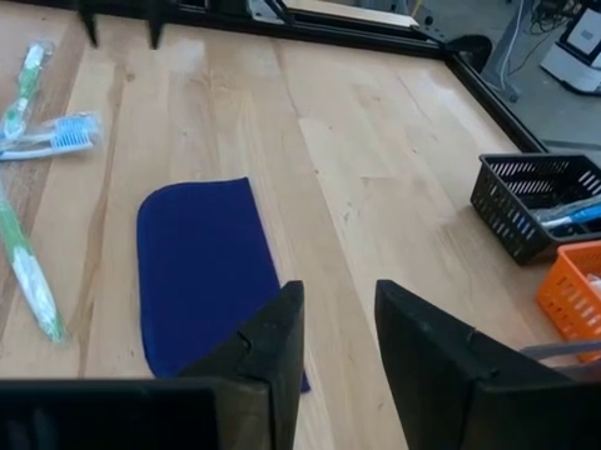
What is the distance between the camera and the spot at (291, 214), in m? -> 0.361 m
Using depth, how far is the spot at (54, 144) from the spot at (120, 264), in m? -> 0.140 m
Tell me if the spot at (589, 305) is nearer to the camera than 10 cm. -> nope
